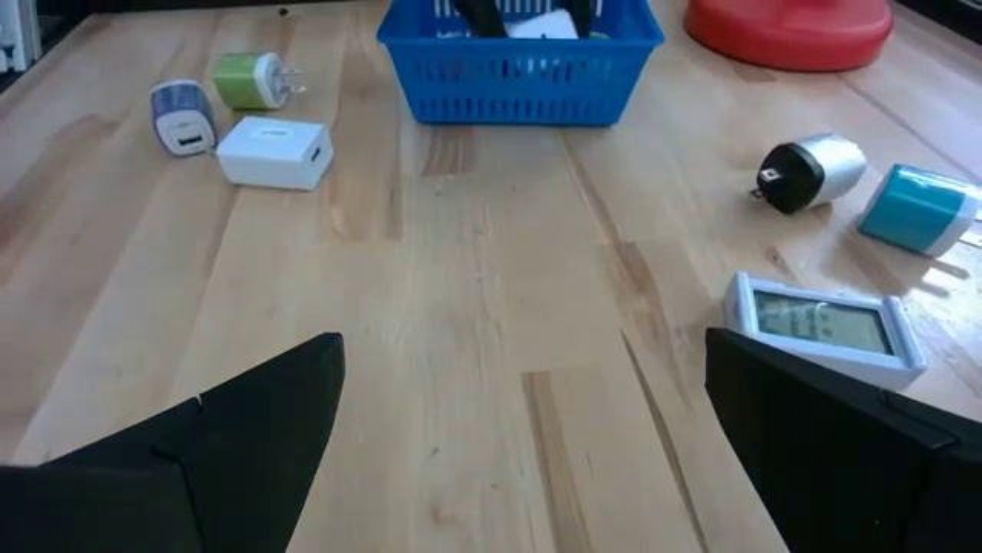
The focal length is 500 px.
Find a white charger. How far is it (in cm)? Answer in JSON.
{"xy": [273, 152], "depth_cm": 25.6}
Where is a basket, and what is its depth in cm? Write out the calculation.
Location: (485, 82)
Opposite edges: (393, 62), (645, 62)
Span in the image = 645 - 393 = 252 px
True span ≈ 13.3 cm
Distance from the camera = focal length * true span / span in the image = 500 * 13.3 / 252 = 26.4 cm
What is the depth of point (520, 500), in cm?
16.1
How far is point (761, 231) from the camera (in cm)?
24.4
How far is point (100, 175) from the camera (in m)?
0.28
